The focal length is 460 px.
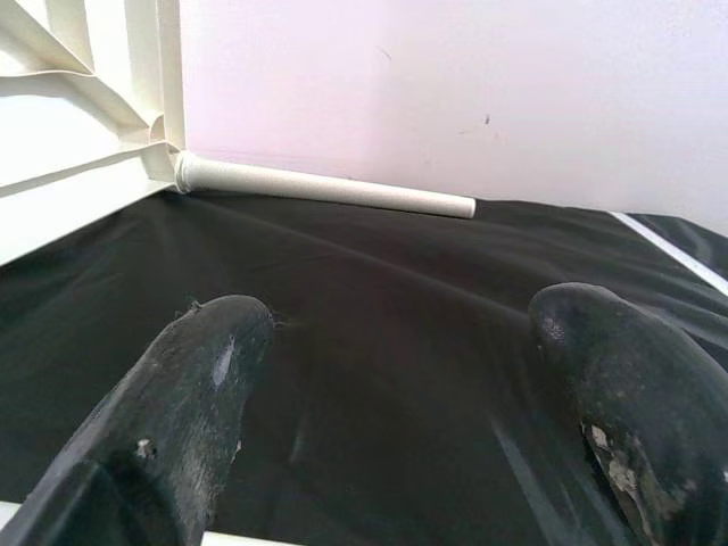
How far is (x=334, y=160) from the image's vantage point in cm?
64.4

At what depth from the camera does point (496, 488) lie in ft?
0.650

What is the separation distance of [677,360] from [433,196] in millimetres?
507

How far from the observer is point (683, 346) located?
6.9cm

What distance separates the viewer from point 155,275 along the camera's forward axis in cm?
33.5

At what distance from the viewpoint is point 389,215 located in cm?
51.9

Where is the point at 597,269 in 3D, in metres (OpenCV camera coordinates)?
(0.223, 0.005, 0.439)

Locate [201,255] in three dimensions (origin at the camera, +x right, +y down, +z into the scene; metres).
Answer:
(-0.134, -0.007, 0.373)

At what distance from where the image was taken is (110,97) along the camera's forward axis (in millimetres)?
402

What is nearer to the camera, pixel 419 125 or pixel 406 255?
pixel 406 255

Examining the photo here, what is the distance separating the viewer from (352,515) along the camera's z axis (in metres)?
0.180

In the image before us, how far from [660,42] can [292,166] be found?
1.619 feet

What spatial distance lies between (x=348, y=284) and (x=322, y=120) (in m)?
0.352

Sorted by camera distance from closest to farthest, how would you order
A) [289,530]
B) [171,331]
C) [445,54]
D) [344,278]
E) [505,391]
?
1. [171,331]
2. [289,530]
3. [505,391]
4. [344,278]
5. [445,54]

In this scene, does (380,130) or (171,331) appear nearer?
(171,331)

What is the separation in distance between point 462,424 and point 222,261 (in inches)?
9.10

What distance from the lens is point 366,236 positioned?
0.450 metres

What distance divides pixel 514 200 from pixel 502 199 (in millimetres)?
18

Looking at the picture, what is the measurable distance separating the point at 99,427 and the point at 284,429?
0.168 meters

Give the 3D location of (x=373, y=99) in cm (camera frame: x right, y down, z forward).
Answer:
(1.0, -22.0, 61.1)

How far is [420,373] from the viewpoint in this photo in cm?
26.1

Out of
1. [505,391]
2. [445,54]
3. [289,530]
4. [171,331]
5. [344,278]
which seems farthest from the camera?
[445,54]
